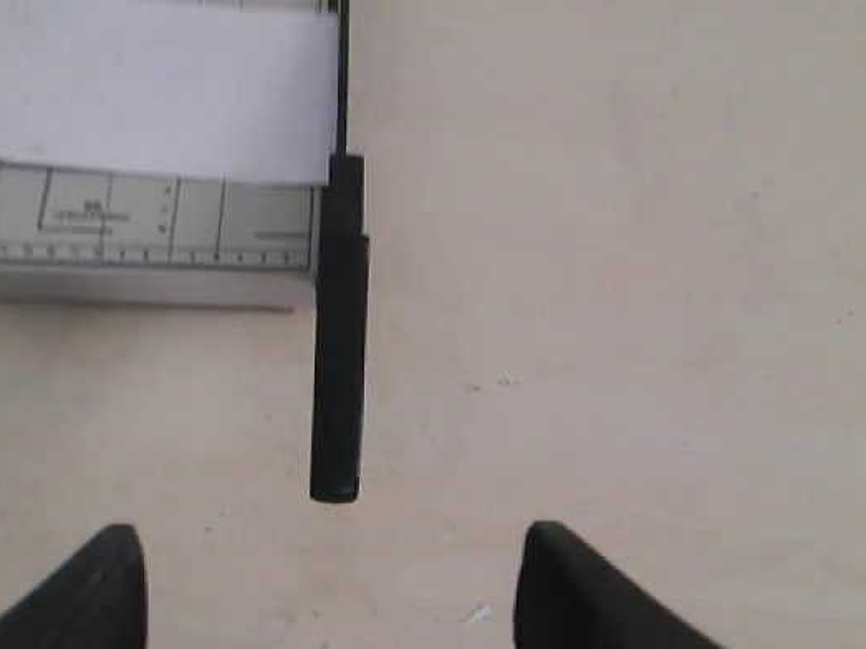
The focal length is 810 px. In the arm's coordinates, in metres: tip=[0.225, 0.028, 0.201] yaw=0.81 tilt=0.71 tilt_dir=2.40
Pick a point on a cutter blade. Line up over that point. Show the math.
Cutter blade: at (338, 356)
Going straight down, the gripper lands at: (331, 630)
Error right in the image ≈ 0.002 m
Error up in the image ≈ 0.091 m
Image right, in the arm's axes = (cos(yaw), sin(yaw)) = (cos(0.81), sin(0.81)) = (0.689, 0.724)
Image up, in the arm's axes = (-sin(yaw), cos(yaw)) = (-0.724, 0.689)
Move = error right · image right + error up · image up = 0.002 · (0.689, 0.724) + 0.091 · (-0.724, 0.689) = (-0.065, 0.064) m
Goal = tip + move = (0.225, 0.028) + (-0.065, 0.064) = (0.160, 0.092) m
Length of the move = √((-0.065)² + 0.064²) = 0.091 m
Lined up already (within 0.02 m)? 0.091 ≥ 0.02, so no
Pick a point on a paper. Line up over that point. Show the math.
Paper: at (90, 91)
Going straight down, the gripper lands at: (331, 630)
Error right in the image ≈ -0.117 m
Error up in the image ≈ 0.242 m
Image right, in the arm's axes = (cos(yaw), sin(yaw)) = (cos(0.81), sin(0.81)) = (0.689, 0.724)
Image up, in the arm's axes = (-sin(yaw), cos(yaw)) = (-0.724, 0.689)
Move = error right · image right + error up · image up = -0.117 · (0.689, 0.724) + 0.242 · (-0.724, 0.689) = (-0.256, 0.082) m
Goal = tip + move = (0.225, 0.028) + (-0.256, 0.082) = (-0.031, 0.110) m
Length of the move = √((-0.256)² + 0.082²) = 0.269 m
Lined up already (within 0.02 m)? 0.269 ≥ 0.02, so no
